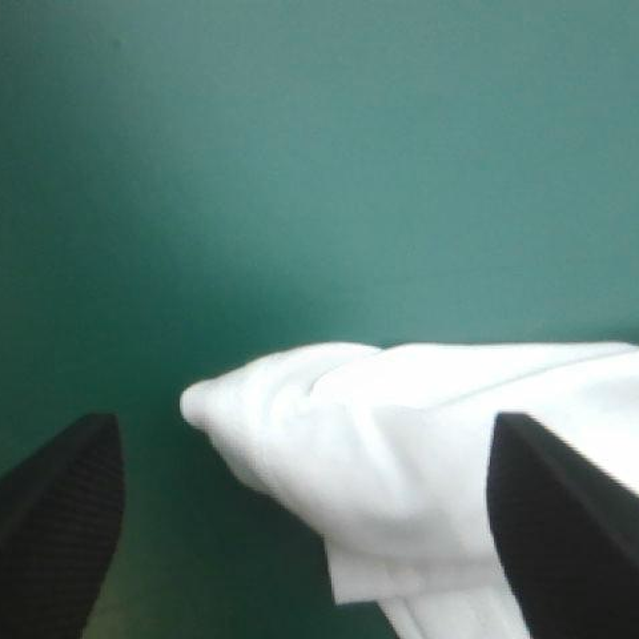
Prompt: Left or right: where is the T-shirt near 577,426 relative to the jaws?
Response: Right.

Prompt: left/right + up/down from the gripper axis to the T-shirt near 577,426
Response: Right by 6.9 cm, down by 2.3 cm.

